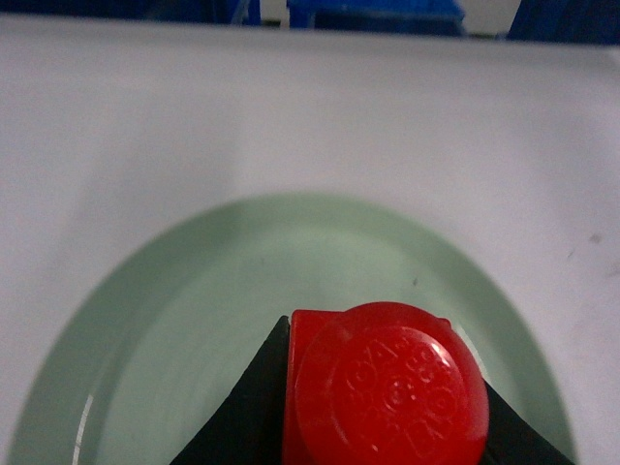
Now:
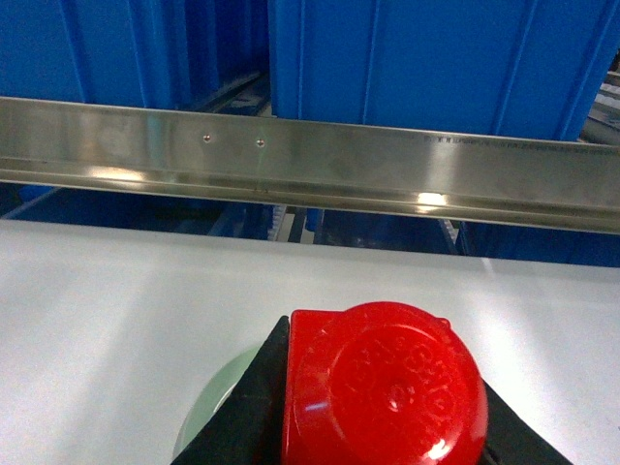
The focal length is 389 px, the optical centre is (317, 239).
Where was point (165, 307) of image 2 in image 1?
[27, 150]
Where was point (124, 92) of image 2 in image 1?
out of view
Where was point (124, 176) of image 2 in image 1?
out of view
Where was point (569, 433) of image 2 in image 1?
out of view
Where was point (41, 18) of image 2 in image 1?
out of view
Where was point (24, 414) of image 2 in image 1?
out of view
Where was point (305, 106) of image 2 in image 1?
out of view
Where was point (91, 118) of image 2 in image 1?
out of view
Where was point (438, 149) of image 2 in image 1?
out of view
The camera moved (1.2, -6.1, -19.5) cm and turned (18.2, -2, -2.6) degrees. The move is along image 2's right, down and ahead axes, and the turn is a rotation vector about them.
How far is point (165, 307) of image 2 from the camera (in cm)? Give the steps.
Same point in image 1: (27, 150)
Lens distortion: small
Without the rotation = (27, 150) rotated by (-18.2, 2, 2.6) degrees = (56, 264)
Disparity in x = 56 − 165 = -109 px
Pixels from centre = 56 − 317 = -261 px
Depth = (focal length × move right − pixels from centre × move ahead) ÷ disparity = (389 × 1.2 − (-261) × (-19.5)) ÷ (-109) = (466.8 − 5089.5) ÷ (-109) = -4622.7 ÷ (-109) = 42.4 cm
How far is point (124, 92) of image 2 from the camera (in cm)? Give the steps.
Same point in image 1: out of view, so can't triangulate
Estimated depth ≈ 39.3 cm
